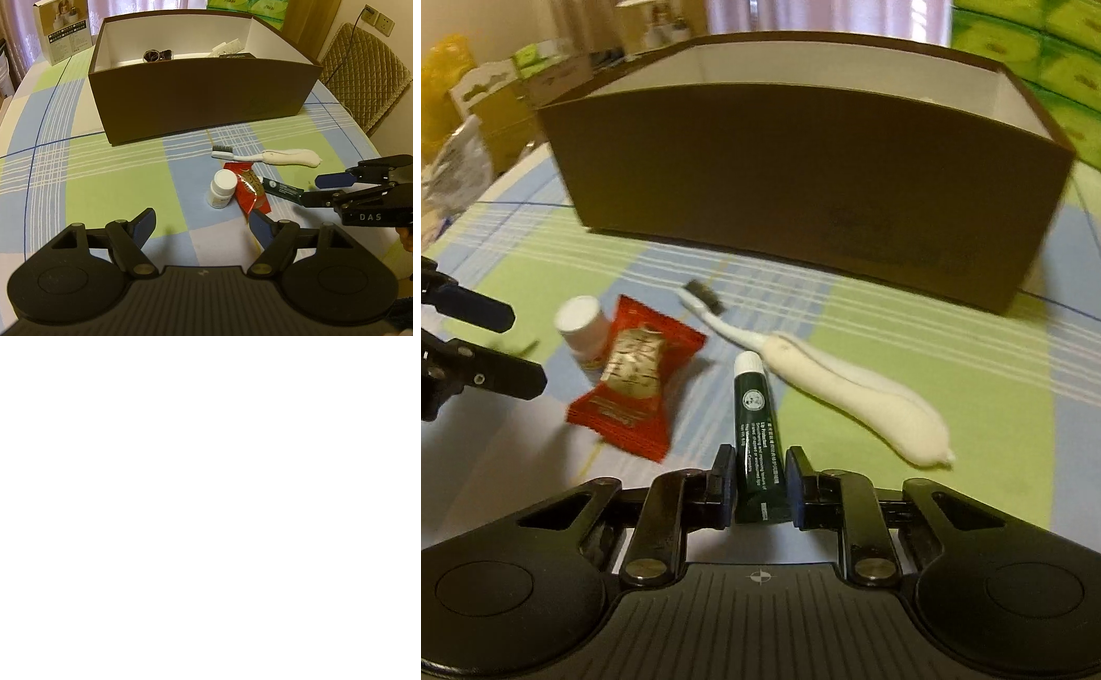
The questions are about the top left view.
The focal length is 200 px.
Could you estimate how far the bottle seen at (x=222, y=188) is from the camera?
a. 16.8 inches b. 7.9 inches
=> b.
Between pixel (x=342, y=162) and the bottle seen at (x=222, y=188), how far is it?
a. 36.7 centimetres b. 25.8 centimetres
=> b.
